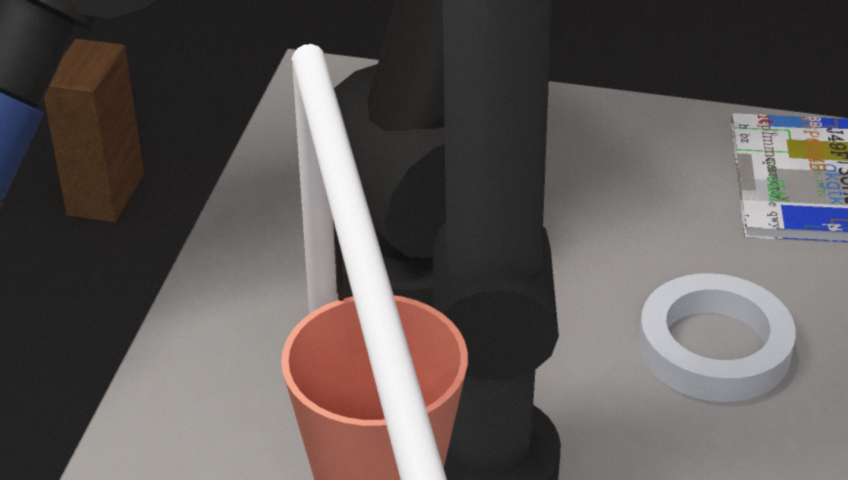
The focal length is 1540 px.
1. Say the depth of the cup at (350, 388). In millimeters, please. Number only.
705
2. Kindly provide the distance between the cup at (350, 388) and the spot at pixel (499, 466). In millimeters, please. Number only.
323
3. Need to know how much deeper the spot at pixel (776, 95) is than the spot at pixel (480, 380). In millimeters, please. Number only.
2044
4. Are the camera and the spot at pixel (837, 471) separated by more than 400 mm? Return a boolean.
true
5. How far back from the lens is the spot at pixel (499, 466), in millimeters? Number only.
1006
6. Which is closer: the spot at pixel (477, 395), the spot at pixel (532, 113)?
spot at pixel (532, 113)
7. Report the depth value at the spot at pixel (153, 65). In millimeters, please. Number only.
3082
